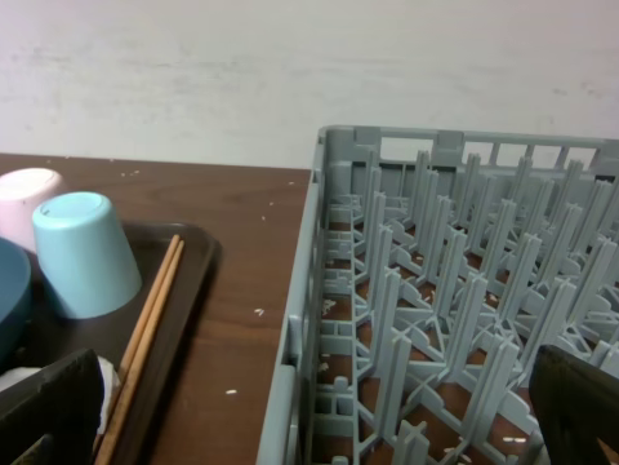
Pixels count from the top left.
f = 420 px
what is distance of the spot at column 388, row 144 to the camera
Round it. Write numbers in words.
fifty-one centimetres
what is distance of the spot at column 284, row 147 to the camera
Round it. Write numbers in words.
sixty centimetres
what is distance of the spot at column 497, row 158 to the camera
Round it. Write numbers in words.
forty-eight centimetres
